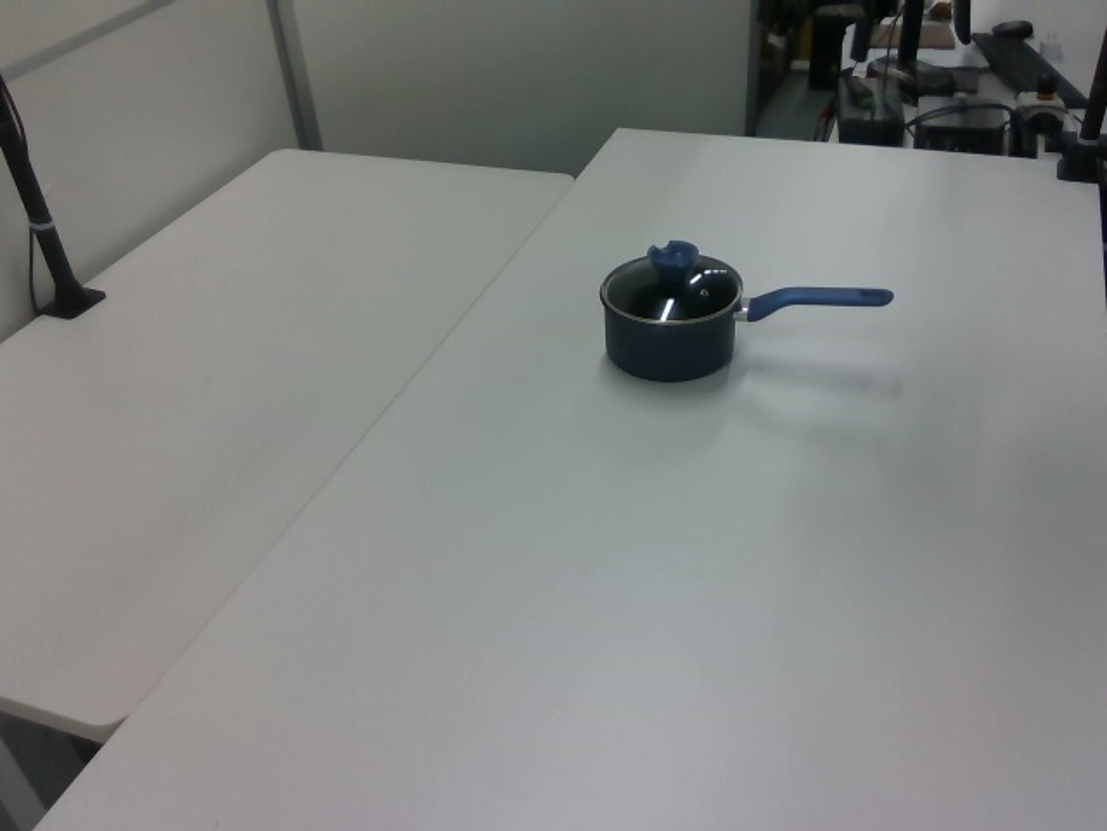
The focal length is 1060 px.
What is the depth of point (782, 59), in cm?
107.3
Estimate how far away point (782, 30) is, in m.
1.051
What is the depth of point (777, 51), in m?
1.067
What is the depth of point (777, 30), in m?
1.045
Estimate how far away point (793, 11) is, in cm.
104.9
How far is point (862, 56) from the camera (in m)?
1.100
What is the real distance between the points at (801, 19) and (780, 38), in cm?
2.6
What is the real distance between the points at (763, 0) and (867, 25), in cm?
12.2
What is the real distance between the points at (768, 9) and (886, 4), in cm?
12.7
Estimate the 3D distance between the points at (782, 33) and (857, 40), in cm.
10.1
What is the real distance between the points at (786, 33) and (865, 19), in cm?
9.3
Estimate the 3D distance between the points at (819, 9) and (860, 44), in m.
0.074
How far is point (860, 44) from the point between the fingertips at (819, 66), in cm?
4.8
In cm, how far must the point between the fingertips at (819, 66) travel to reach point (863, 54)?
4.8
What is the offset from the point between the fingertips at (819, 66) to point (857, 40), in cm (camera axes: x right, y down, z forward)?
4.0, -2.7, 0.0
